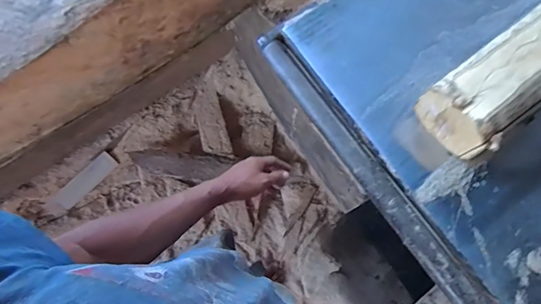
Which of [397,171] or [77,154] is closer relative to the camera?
[397,171]

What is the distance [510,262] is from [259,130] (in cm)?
98.3

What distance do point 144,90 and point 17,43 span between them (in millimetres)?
681

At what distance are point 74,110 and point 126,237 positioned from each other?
1.410 feet

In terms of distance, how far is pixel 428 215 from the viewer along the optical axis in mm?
698

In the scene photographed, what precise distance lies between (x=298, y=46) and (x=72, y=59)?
423 mm

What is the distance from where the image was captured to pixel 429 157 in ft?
2.654

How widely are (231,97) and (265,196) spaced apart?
15.27 inches

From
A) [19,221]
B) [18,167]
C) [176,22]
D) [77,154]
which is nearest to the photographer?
[19,221]

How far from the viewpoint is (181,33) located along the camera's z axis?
81.9 cm

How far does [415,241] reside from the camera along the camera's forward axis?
694 mm

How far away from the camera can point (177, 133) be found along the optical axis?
4.959 ft

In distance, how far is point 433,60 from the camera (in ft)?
2.509

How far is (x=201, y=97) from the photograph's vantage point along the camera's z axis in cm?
148.7

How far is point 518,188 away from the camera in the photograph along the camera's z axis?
70.2 cm

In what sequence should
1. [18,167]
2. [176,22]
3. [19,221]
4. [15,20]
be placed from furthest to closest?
[18,167] → [176,22] → [15,20] → [19,221]

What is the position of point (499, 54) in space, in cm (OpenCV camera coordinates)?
(36.5, -15.6, 64.4)

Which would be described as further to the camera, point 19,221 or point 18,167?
point 18,167

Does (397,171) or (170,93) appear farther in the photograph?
(170,93)

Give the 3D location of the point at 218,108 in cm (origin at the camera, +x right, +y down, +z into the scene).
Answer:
(-19.1, -16.1, 149.1)

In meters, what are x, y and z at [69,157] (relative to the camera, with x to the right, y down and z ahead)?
(-0.721, 0.019, 1.448)

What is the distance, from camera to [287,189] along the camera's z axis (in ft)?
4.782

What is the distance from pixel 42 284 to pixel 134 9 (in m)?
0.605
